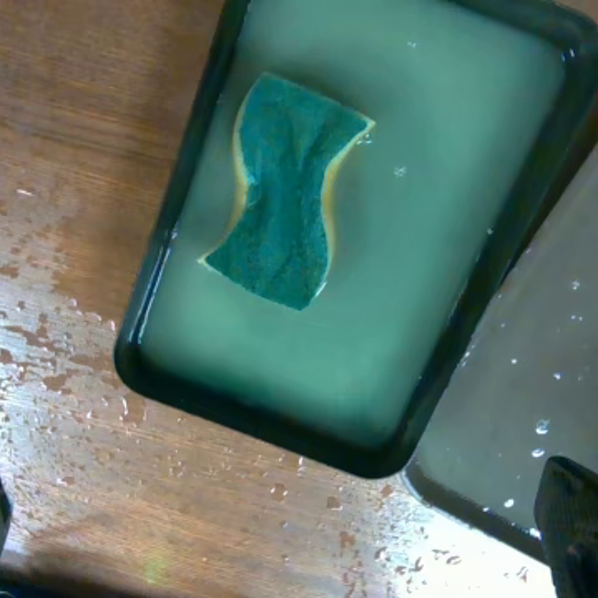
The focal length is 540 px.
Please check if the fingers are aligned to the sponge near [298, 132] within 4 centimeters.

Yes.

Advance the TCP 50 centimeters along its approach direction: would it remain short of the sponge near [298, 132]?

No.

